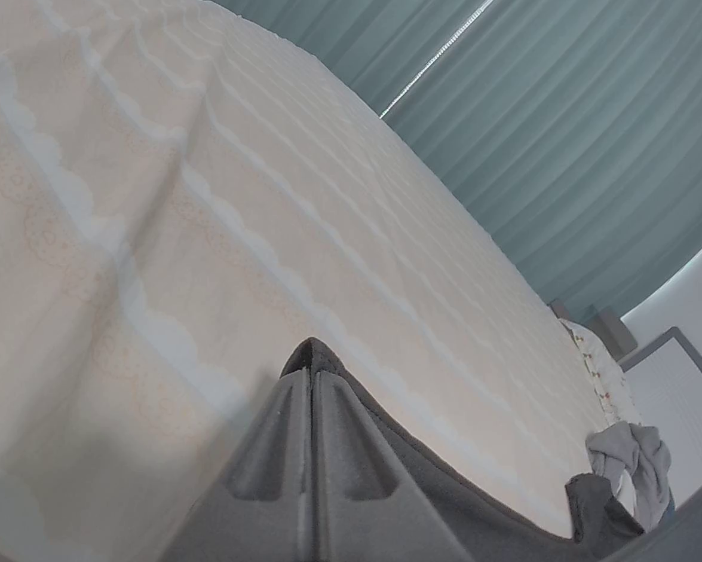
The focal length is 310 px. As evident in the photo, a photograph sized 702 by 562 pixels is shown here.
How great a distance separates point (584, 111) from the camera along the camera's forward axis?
42.47 inches

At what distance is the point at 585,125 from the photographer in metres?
1.105

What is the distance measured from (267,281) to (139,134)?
0.113 meters

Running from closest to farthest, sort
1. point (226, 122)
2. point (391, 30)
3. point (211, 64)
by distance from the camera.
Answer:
point (226, 122), point (211, 64), point (391, 30)

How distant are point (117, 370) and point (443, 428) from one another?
19.3 cm

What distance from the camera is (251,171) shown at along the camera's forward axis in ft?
0.674

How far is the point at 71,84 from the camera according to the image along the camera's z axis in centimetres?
11.0

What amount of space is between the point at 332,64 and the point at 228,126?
1314mm

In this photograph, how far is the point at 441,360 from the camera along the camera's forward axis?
0.254 metres

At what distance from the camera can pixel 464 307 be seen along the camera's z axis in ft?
1.234

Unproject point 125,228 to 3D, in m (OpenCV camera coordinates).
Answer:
(-0.092, -0.018, 0.105)

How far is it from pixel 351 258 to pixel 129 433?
0.614 ft

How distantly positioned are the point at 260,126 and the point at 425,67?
4.097ft

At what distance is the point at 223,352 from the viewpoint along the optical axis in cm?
11.9

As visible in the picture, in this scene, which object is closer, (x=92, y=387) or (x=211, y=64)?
(x=92, y=387)

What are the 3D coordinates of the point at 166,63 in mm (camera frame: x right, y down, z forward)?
(-158, -184, 196)

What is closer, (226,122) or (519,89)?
(226,122)

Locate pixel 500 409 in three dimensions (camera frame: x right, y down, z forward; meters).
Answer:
(0.147, 0.128, 0.290)

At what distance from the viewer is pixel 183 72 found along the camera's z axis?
0.681ft

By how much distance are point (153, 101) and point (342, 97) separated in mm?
707

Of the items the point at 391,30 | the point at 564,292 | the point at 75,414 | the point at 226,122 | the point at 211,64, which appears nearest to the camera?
the point at 75,414

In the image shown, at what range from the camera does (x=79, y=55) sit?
0.120 meters

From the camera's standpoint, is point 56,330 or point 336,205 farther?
point 336,205
